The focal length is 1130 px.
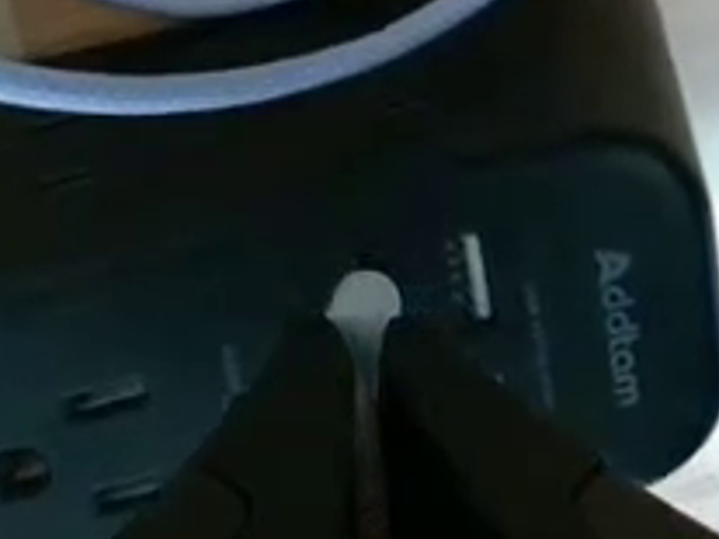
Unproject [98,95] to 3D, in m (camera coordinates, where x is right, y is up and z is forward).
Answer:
(-0.033, 0.022, 0.139)

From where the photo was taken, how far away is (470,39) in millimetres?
153

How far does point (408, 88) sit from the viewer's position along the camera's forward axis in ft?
0.484

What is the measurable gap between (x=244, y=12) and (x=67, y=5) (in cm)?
2.6

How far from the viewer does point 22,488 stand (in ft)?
0.460

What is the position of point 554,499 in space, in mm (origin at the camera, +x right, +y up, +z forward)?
(12, -14, 72)

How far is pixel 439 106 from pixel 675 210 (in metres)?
0.032

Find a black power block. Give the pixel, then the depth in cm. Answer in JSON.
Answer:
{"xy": [210, 342], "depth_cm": 13.8}

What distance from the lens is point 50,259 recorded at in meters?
0.134

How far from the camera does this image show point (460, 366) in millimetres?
94

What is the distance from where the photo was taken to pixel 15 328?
13.4 cm

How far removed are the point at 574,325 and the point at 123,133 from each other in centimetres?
6.2

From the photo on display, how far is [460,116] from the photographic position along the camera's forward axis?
0.473ft

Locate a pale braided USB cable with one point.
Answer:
(210,1)

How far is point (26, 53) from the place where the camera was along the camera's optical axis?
0.539 feet

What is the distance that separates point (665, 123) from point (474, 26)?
29 millimetres
